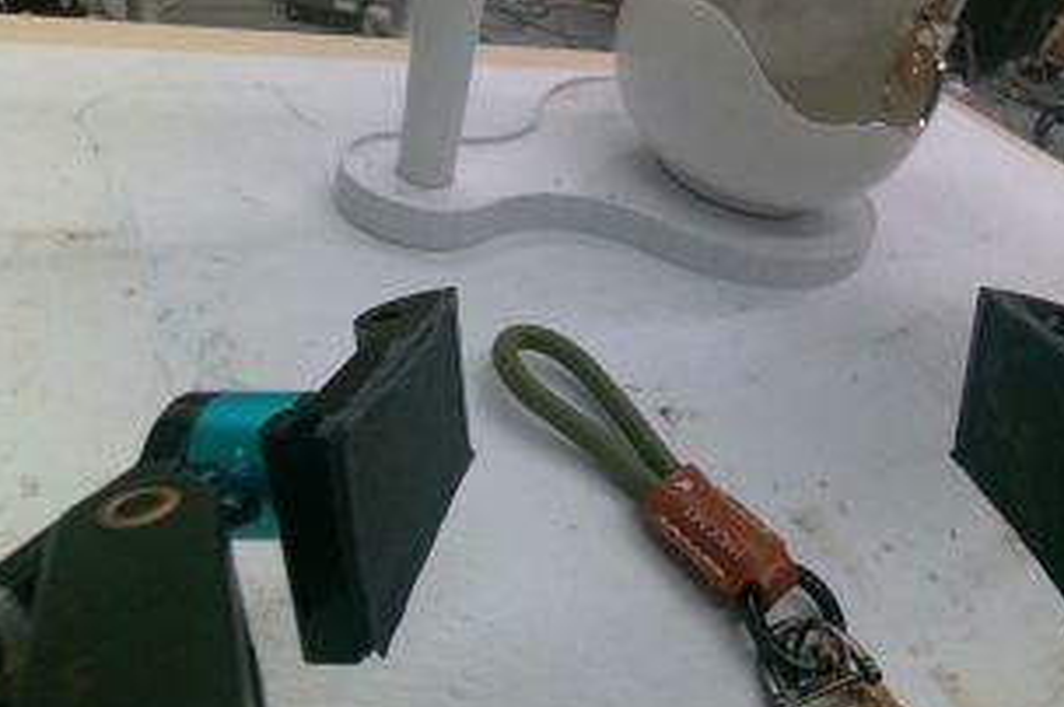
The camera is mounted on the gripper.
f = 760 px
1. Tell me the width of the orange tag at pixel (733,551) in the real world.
1.8 cm
